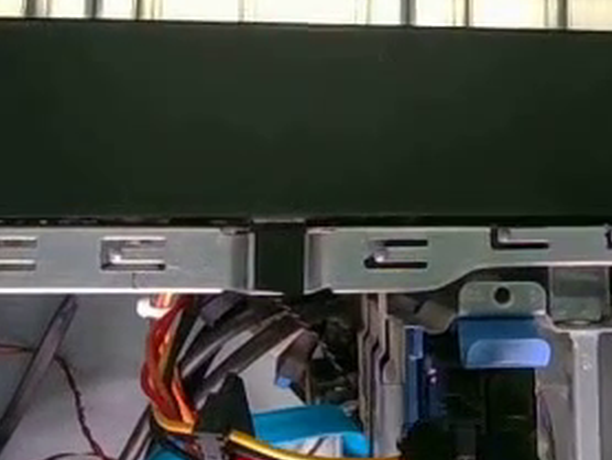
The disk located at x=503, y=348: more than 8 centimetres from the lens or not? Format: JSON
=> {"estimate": true}
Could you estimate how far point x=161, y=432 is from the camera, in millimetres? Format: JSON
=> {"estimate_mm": 262}
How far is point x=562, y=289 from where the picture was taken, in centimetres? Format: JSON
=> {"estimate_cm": 17.1}
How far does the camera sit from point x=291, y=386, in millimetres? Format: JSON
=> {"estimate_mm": 316}
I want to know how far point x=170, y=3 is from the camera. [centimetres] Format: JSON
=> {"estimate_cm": 33.2}
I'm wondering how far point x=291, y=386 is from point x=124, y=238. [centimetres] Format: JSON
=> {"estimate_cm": 16.7}
